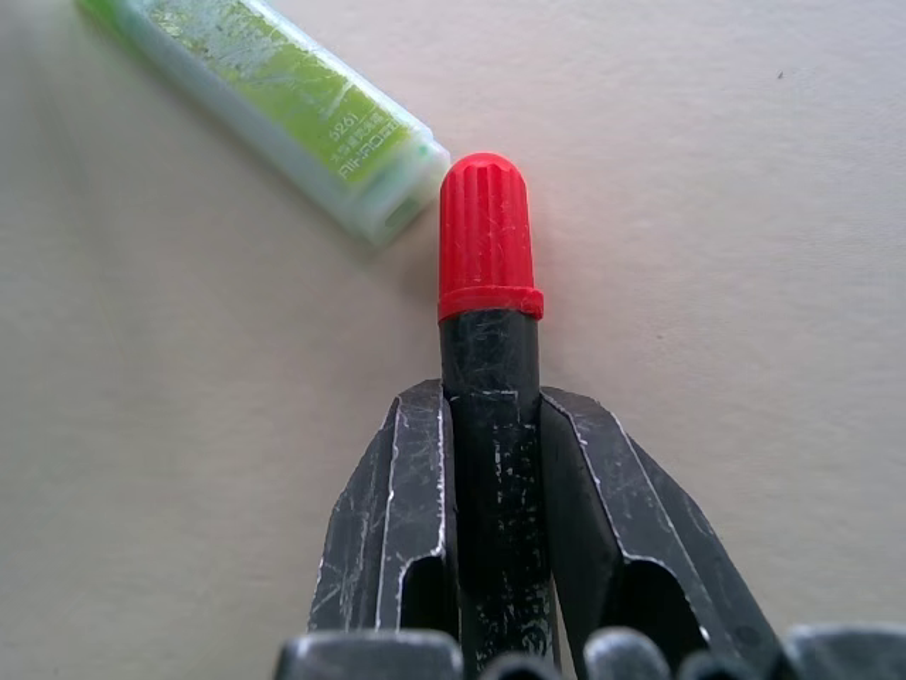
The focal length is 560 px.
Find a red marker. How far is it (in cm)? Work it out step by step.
Location: (490, 240)
Endpoints: (486, 153), (502, 651)
Apparent size = √((502 − 486)² + (651 − 153)²) = 498 px
Actual size ≈ 7.8 cm
Distance = focal length × actual size / apparent size = 560 × 7.8 / 498 = 8.8 cm
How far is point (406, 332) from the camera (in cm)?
10.9
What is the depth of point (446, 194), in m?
0.10
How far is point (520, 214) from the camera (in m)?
0.10
